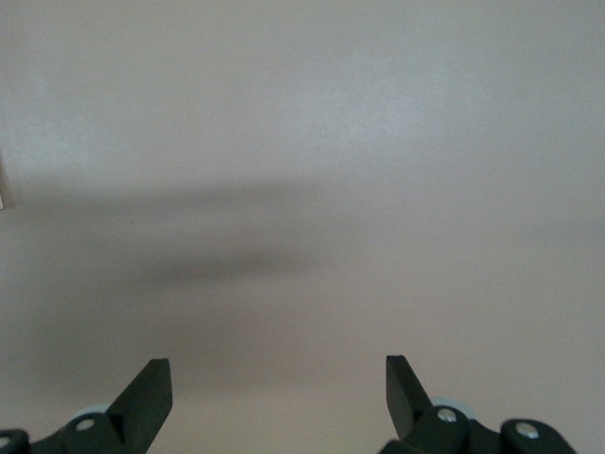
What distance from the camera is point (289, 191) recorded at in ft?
1.69

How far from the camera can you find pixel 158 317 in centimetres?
56.1

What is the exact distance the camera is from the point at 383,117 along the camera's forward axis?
492mm

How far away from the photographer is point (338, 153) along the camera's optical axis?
19.83 inches

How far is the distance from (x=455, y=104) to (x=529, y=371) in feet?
1.39

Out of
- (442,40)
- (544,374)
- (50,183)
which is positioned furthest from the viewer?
(544,374)

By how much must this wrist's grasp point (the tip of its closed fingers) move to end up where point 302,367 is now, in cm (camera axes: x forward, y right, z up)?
(40.9, 0.8, -15.8)

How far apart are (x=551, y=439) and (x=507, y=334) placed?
533 mm

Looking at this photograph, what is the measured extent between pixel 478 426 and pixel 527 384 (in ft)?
1.91

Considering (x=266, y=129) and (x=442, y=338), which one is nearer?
(x=266, y=129)

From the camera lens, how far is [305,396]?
1.913 ft

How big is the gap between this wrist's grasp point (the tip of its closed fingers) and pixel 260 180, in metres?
0.38

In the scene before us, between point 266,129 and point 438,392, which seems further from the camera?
point 438,392

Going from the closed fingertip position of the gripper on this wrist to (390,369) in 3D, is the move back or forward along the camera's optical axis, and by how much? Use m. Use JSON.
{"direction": "back", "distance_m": 0.026}

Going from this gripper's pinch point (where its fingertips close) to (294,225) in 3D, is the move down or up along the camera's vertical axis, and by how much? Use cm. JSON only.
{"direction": "up", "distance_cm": 6.4}

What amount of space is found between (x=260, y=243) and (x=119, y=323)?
258 mm

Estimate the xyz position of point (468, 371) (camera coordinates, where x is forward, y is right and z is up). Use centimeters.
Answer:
(56.7, 25.5, -22.3)

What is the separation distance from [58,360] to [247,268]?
349 mm

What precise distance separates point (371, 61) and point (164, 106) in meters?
0.29

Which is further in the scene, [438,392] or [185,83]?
[438,392]

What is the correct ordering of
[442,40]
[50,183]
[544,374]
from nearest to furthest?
[442,40] < [50,183] < [544,374]

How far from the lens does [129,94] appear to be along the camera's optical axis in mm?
494

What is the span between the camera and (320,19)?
18.44 inches

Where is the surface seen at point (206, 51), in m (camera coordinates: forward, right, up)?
(0.480, -0.130, 0.234)

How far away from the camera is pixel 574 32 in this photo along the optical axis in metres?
0.46

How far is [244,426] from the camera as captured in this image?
59.8 cm

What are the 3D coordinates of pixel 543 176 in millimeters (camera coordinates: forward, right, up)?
(503, 330, 72)
